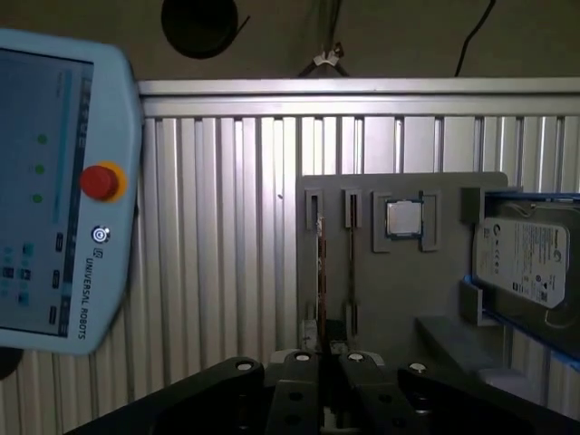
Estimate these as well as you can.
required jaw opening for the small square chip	3.3 cm
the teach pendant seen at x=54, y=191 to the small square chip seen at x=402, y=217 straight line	32.8 cm
